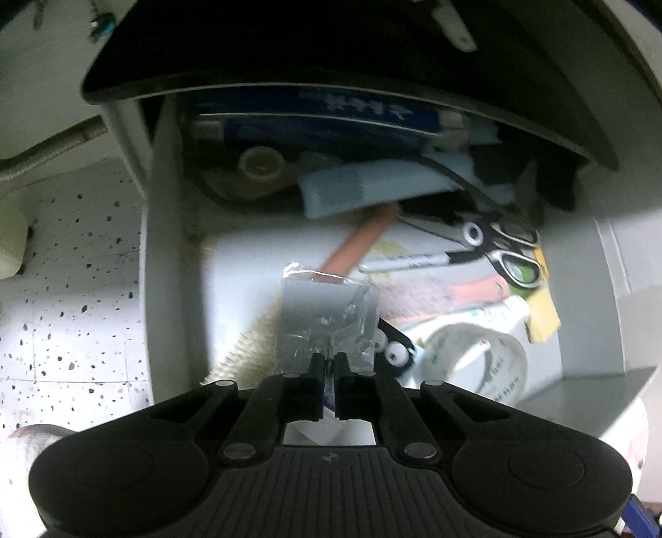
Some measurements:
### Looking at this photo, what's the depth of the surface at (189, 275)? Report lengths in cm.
21.8 cm

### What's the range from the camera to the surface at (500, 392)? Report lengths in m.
0.226 m

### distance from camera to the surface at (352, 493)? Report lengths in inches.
2.1 in

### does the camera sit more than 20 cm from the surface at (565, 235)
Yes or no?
yes

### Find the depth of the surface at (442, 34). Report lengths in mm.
137 mm

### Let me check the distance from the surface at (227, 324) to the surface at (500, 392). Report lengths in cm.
23.1 cm

